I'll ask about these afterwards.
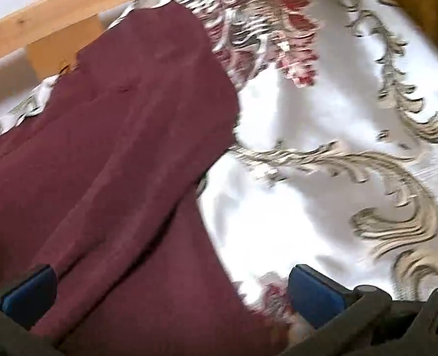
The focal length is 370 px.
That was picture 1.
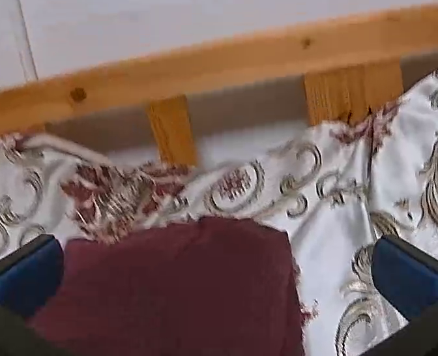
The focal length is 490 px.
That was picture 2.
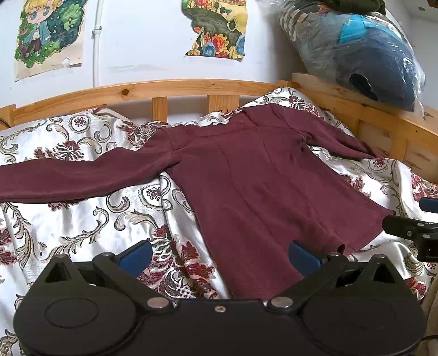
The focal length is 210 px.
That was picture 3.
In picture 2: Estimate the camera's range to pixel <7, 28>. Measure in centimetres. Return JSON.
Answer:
{"result_cm": 62.9}
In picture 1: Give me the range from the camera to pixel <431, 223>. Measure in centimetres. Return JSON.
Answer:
{"result_cm": 16.3}
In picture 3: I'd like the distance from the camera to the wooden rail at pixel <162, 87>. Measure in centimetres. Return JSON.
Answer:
{"result_cm": 59.9}
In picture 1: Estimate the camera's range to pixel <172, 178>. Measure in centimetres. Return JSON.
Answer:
{"result_cm": 23.0}
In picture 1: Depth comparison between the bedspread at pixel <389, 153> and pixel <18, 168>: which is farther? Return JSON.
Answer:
{"result": "pixel <18, 168>"}
